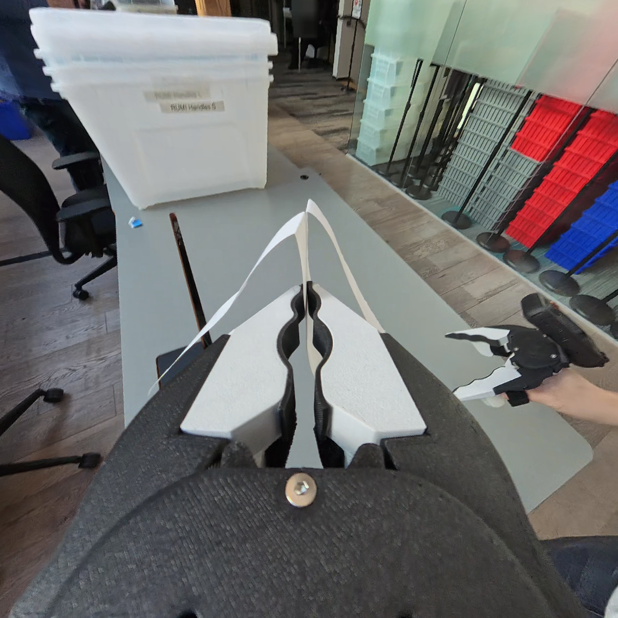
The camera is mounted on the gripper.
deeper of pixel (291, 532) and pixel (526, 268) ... pixel (526, 268)
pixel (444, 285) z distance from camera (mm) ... 1778
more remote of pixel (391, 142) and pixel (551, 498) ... pixel (391, 142)
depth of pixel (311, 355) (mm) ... 265
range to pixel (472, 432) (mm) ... 64
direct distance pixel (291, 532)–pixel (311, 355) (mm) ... 221
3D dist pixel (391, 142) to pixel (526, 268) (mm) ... 1857
